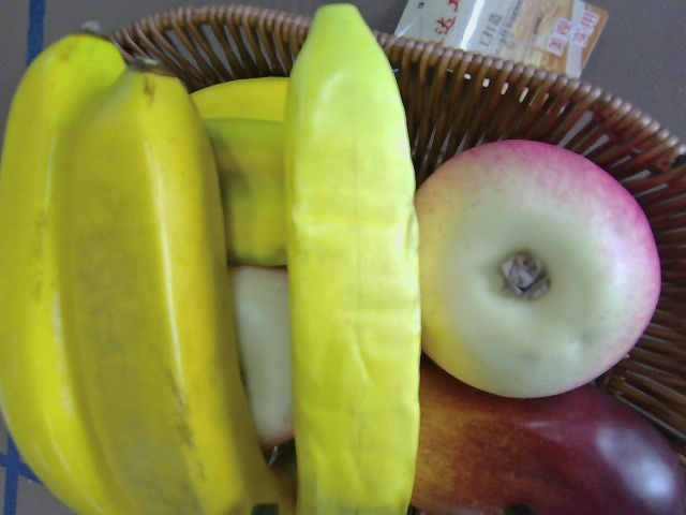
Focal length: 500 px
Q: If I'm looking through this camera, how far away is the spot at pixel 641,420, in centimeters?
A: About 16.6cm.
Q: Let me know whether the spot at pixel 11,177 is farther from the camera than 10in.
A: No.
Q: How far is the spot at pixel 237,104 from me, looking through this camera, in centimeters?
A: About 17.2cm.
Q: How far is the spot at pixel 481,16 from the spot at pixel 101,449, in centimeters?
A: About 19.6cm.
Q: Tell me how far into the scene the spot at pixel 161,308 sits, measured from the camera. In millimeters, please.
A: About 127mm.
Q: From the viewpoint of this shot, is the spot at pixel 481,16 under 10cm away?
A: No.
